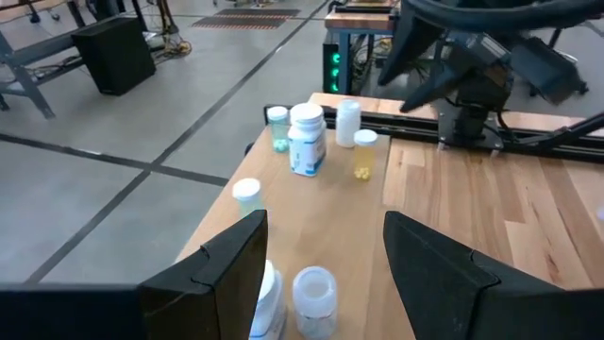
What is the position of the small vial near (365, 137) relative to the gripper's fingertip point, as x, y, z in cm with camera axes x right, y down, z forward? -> [6.2, -6.0, 24.8]
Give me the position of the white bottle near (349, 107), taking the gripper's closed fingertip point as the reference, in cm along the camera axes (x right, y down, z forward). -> [5.4, -11.0, 31.9]
